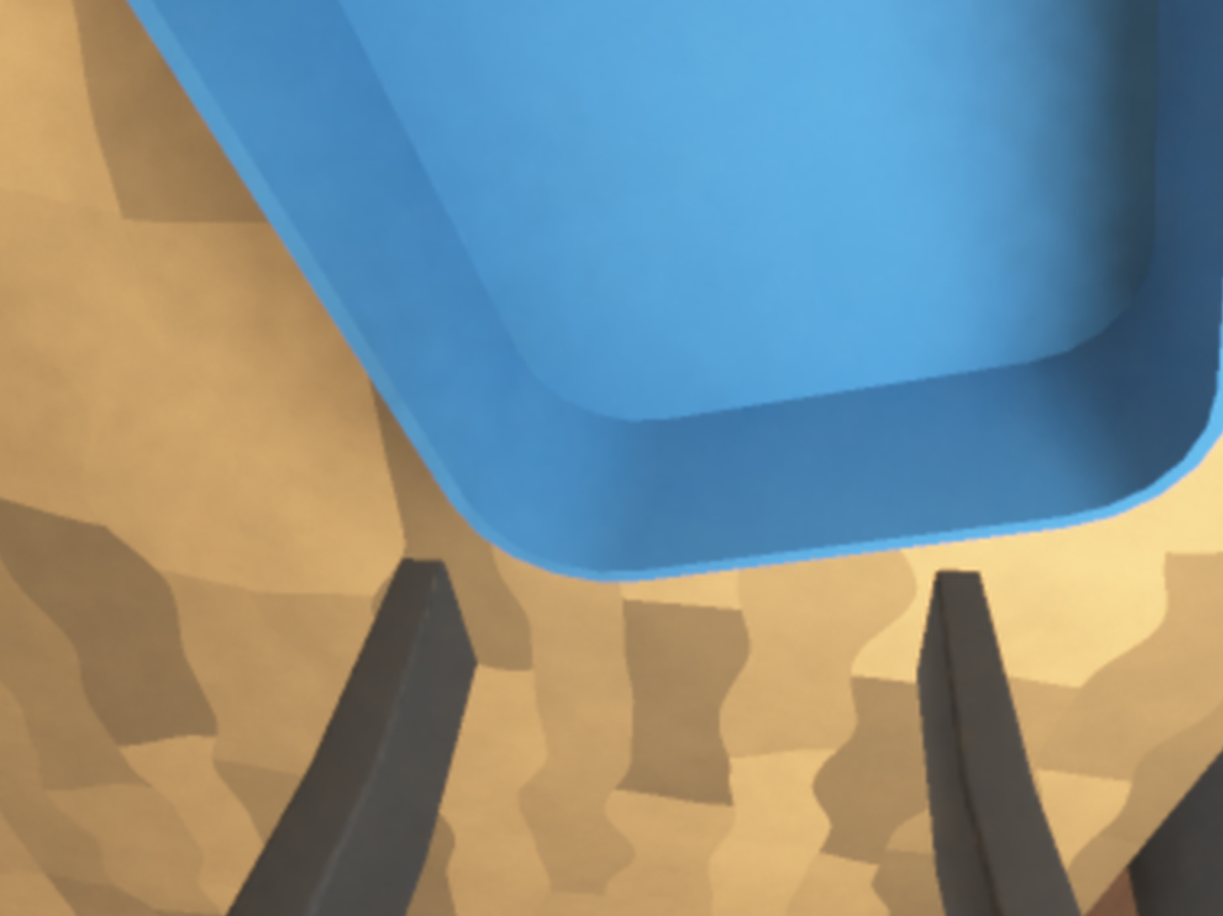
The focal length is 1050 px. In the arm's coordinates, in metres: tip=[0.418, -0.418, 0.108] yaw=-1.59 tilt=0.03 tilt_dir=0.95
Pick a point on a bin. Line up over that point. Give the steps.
Bin: pixel (740, 166)
Where the gripper would land: (752, 99)
Gap right in the image ≈ -0.003 m
Gap up in the image ≈ -0.016 m
Image right, in the arm's axes = (cos(yaw), sin(yaw)) = (cos(-1.59), sin(-1.59)) = (-0.019, -1.000)
Image up, in the arm's axes = (-sin(yaw), cos(yaw)) = (1.000, -0.019)
Move = gap right · image right + gap up · image up = -0.003 · (-0.019, -1.000) + (-0.016) · (1.000, -0.019) = (-0.016, 0.003) m
Target = tip + move = (0.418, -0.418) + (-0.016, 0.003) = (0.402, -0.415) m
Distance to move = √((-0.016)² + 0.003²) = 0.016 m
Lined up already (within 0.02 m)? 0.016 < 0.02, so yes
